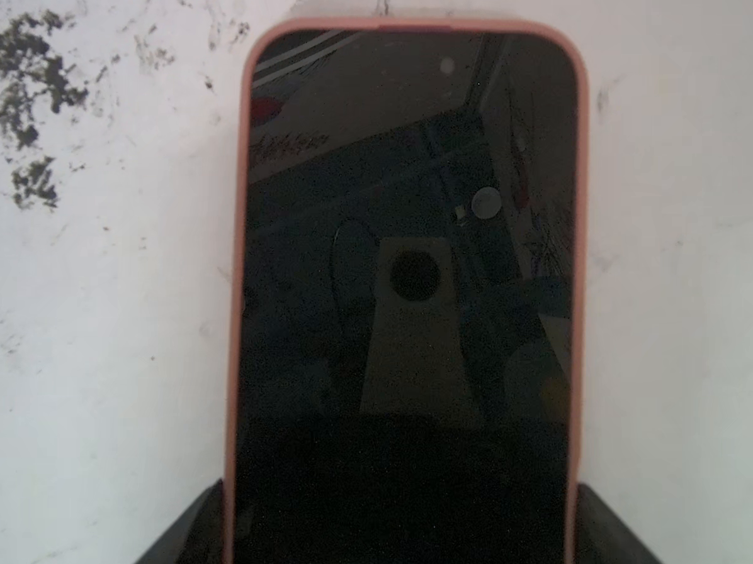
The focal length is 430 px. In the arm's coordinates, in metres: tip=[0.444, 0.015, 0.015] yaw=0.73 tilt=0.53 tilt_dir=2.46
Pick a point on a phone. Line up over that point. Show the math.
Phone: pixel (410, 280)
Where the gripper would land: (393, 507)
Offset right in the image ≈ 0.004 m
Offset up in the image ≈ 0.047 m
Image right, in the arm's axes = (cos(yaw), sin(yaw)) = (cos(0.73), sin(0.73)) = (0.745, 0.667)
Image up, in the arm's axes = (-sin(yaw), cos(yaw)) = (-0.667, 0.745)
Move = offset right × image right + offset up × image up = 0.004 × (0.745, 0.667) + 0.047 × (-0.667, 0.745) = (-0.028, 0.038) m
Target = tip + move = (0.444, 0.015) + (-0.028, 0.038) = (0.416, 0.053) m
Length of the move = √((-0.028)² + 0.038²) = 0.047 m
Lined up to begin with (within 0.02 m)? 0.047 ≥ 0.02, so no
